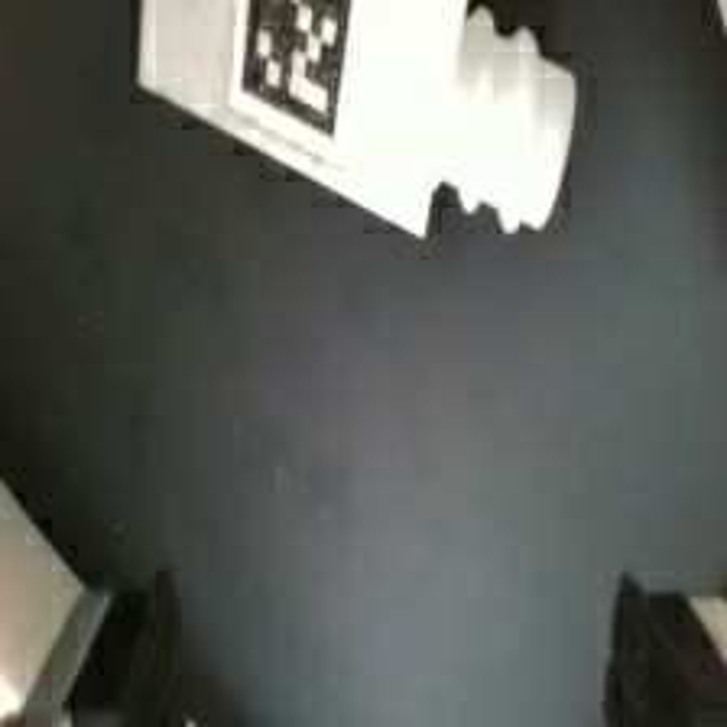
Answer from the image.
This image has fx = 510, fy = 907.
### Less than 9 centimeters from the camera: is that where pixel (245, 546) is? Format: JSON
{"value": false}

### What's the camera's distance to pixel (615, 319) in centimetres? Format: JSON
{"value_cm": 13.9}

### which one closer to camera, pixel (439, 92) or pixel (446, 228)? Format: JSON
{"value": "pixel (439, 92)"}

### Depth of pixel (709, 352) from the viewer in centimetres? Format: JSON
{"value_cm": 13.7}

